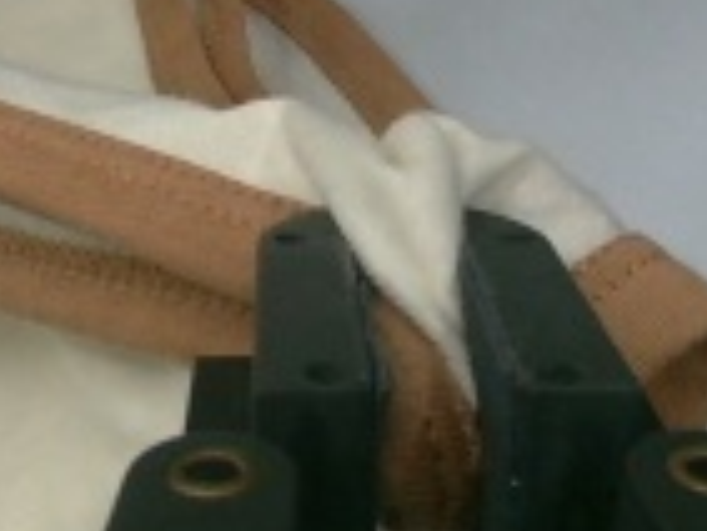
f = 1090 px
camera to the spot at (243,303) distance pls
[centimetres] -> Around 13.1 cm.
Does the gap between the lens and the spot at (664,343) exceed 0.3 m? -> nope
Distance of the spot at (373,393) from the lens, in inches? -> Maybe 3.1 in.
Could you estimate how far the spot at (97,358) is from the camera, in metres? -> It's roughly 0.170 m from the lens.
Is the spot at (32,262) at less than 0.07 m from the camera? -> nope
